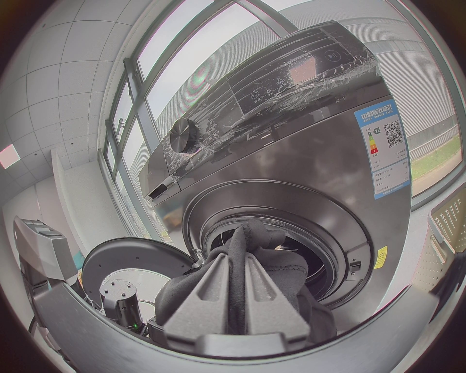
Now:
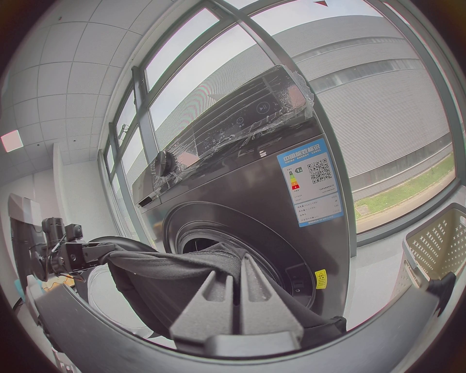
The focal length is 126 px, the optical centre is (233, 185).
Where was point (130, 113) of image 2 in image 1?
[127, 106]
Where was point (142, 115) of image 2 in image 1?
[139, 106]
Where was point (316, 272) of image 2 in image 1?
[378, 250]
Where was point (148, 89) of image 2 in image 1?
[143, 79]
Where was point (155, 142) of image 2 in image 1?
[156, 132]
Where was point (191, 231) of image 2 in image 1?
[225, 221]
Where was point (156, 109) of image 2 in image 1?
[154, 98]
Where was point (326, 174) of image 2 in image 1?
[398, 137]
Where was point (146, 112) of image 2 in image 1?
[143, 102]
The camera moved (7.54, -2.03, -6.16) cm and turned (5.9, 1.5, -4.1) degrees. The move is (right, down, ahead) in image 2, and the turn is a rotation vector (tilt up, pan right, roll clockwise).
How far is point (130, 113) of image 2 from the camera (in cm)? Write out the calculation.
In image 1: (127, 106)
Lens distortion: too large to triangulate
Estimated depth ≈ 154.2 cm
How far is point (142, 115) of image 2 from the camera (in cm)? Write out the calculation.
In image 1: (139, 106)
Lens distortion: too large to triangulate
Estimated depth ≈ 125.0 cm
